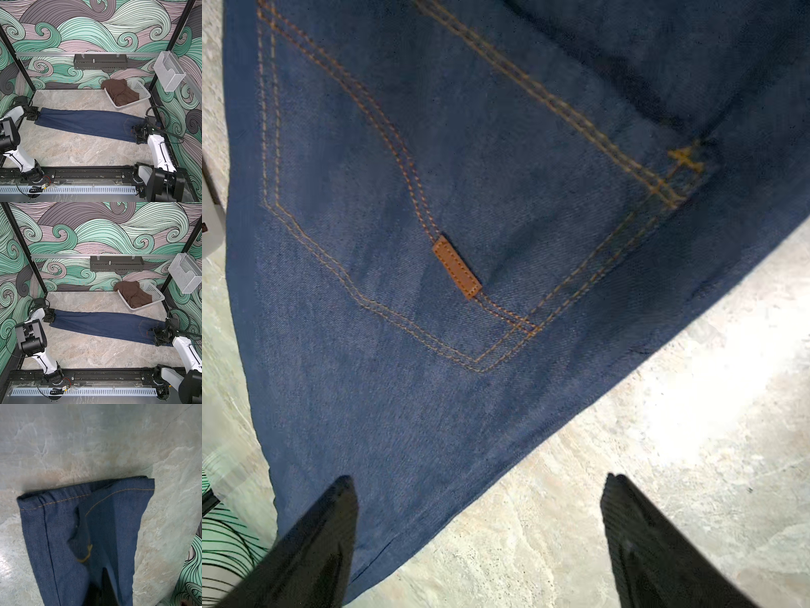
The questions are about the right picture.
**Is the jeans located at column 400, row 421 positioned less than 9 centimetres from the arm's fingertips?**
nope

